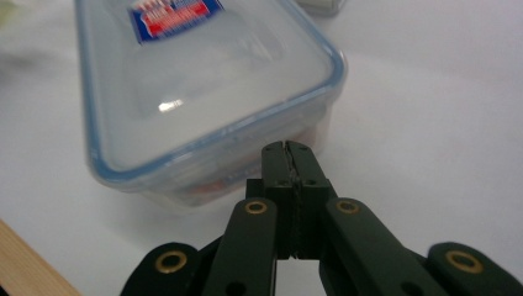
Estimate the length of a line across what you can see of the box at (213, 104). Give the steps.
Physical size: about 12.1 cm
Endpoints: (84, 104), (332, 104)
Size in pixels = 332 - 84 = 248 px
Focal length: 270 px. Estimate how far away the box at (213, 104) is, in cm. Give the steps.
Depth = focal length * physical size / size in pixels = 270 * 12.1 / 248 = 13.2 cm
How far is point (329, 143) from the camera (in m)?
0.179
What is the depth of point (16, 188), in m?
0.201
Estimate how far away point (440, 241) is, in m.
0.140
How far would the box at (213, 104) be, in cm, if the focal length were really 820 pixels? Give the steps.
Depth = focal length * physical size / size in pixels = 820 * 12.1 / 248 = 40.0 cm
